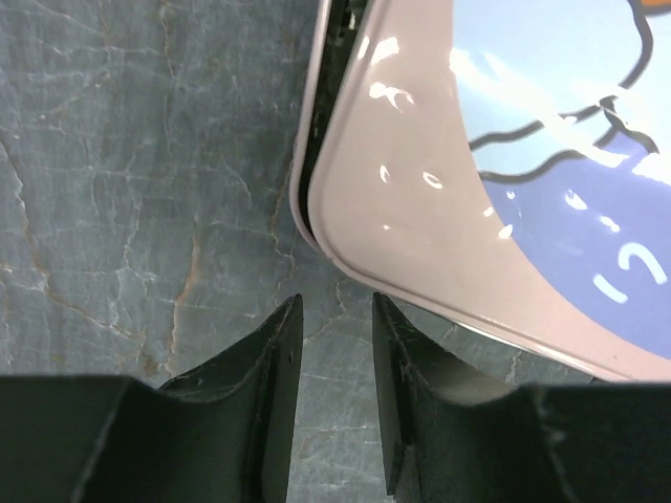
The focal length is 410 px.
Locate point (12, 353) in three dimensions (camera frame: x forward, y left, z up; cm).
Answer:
(19.7, 16.0, -4.9)

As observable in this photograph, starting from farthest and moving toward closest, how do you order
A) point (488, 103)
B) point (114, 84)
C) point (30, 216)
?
point (30, 216) > point (114, 84) > point (488, 103)

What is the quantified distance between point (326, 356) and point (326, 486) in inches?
3.14

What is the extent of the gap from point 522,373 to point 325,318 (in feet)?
0.30

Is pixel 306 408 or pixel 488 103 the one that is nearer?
pixel 488 103

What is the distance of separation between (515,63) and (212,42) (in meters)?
0.11

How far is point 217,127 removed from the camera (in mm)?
155

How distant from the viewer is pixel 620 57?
91 millimetres

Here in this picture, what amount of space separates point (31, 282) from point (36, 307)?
1.3 centimetres

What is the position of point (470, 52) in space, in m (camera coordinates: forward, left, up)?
(0.087, -0.028, 0.043)

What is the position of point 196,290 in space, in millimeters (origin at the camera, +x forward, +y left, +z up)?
(179, 63, -16)

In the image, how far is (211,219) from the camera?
16.8 centimetres

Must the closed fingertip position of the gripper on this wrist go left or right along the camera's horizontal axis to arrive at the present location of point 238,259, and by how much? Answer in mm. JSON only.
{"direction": "left", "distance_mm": 42}

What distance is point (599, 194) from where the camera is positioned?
0.309 ft

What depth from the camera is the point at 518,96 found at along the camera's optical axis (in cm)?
8.9

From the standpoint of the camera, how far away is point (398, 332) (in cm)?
10.4

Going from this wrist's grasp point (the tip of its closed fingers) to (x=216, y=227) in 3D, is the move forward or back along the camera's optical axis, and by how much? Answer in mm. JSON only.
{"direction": "forward", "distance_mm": 20}

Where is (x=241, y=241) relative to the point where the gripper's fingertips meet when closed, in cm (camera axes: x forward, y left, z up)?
(2.1, 4.0, 2.3)

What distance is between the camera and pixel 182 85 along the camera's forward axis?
151 millimetres

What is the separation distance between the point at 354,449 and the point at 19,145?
199 millimetres

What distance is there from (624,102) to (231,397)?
10.3 centimetres

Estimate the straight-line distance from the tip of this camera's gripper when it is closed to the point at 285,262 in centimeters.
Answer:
3.4

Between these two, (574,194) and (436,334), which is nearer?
(574,194)

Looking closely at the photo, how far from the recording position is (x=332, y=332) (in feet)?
0.60

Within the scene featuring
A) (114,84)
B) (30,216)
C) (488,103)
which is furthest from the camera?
(30,216)

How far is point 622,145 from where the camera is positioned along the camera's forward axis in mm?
94

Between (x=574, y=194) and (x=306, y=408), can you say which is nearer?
(x=574, y=194)
